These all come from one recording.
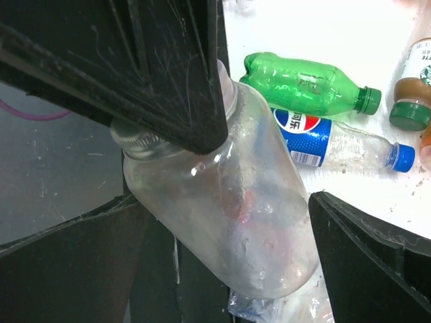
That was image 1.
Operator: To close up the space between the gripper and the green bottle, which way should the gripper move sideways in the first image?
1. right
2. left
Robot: 1. right
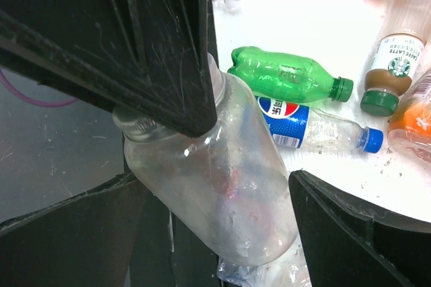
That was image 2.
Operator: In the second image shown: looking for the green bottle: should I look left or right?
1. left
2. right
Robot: 2. right
